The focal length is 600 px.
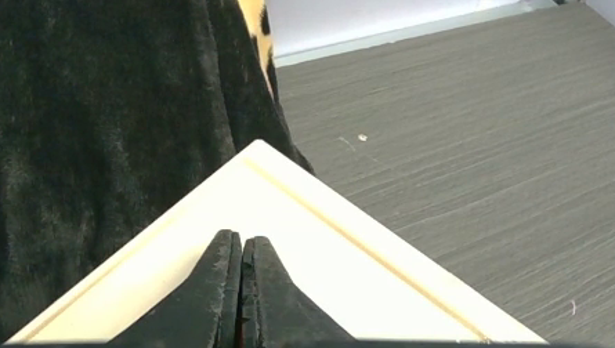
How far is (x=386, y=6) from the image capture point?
0.639m

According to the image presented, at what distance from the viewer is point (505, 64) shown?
26.03 inches

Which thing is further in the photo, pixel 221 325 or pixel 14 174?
pixel 14 174

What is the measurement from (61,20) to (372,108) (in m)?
0.377

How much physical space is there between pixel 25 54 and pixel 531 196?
44.8 centimetres

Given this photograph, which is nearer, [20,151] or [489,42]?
[20,151]

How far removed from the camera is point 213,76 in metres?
0.279

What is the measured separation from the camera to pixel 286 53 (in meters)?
0.602

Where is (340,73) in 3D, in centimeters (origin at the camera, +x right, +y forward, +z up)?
(3.1, 60.0, 9.9)

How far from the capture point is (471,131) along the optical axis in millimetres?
583

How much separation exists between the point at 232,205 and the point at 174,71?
116 millimetres

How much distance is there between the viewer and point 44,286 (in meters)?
0.244

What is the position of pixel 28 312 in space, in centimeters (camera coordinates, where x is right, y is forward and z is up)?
(-12.0, 24.4, -6.0)

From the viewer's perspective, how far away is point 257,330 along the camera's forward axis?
0.084 meters

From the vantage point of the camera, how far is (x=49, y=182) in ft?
0.758

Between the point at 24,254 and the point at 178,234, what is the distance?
0.109 m

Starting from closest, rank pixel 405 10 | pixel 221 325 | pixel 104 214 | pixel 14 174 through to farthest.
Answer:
pixel 221 325 < pixel 14 174 < pixel 104 214 < pixel 405 10

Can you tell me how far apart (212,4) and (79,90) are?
3.44 inches

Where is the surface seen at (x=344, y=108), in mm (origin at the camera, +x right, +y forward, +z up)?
(33, 568, 62)

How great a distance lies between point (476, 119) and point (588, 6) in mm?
298

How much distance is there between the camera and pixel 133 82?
251mm

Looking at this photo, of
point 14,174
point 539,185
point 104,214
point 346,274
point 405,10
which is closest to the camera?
point 346,274

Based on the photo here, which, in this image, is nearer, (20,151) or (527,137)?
(20,151)
